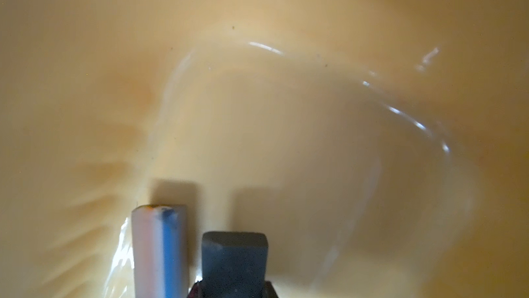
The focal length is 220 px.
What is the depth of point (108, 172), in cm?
8.6
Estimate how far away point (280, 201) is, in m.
0.100
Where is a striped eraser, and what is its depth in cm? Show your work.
Pixel: (158, 222)
Edge pixels: (134, 261), (186, 259)
Span in the image = √((186 − 134)² + (261 − 259)²) = 52 px
Physical span ≈ 2.2 cm
Distance from the camera = focal length × physical span / span in the image = 220 × 2.2 / 52 = 9.3 cm
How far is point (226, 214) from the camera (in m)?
0.103
